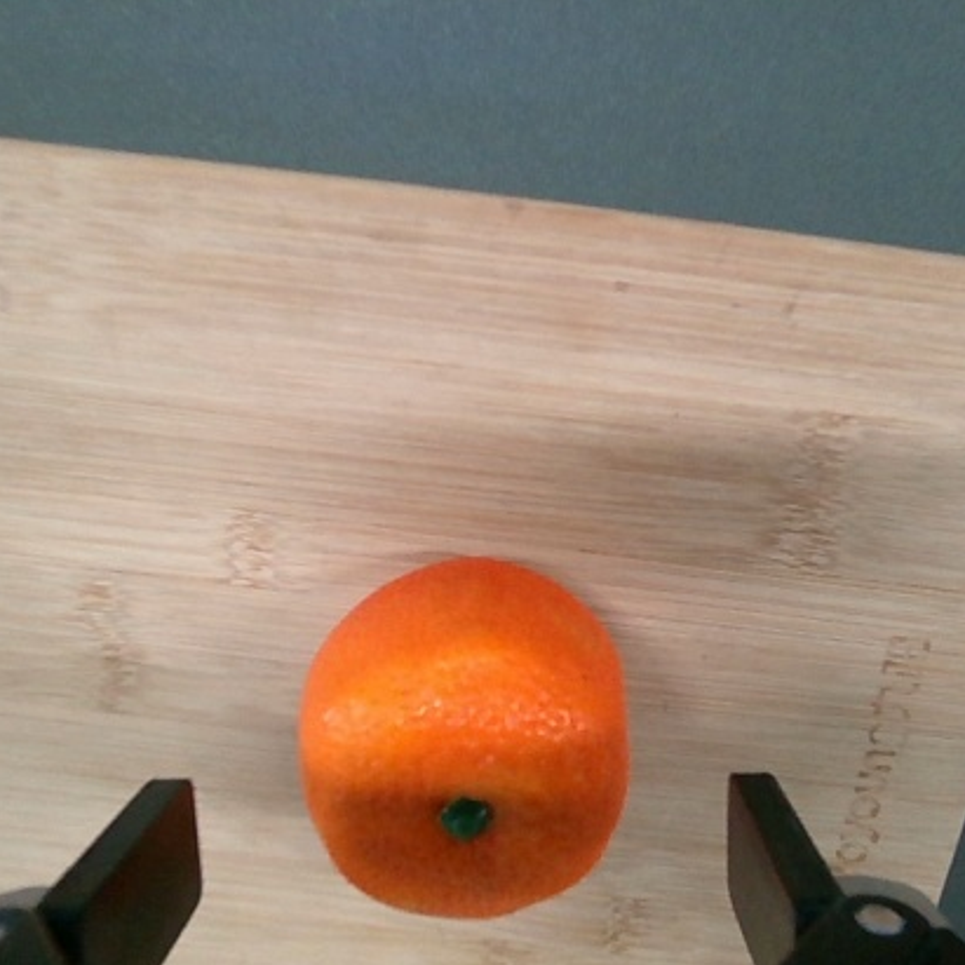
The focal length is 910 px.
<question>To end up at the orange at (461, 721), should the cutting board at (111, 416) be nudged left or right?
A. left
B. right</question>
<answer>B</answer>
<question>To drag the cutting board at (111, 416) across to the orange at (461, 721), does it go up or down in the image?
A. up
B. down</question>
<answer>B</answer>
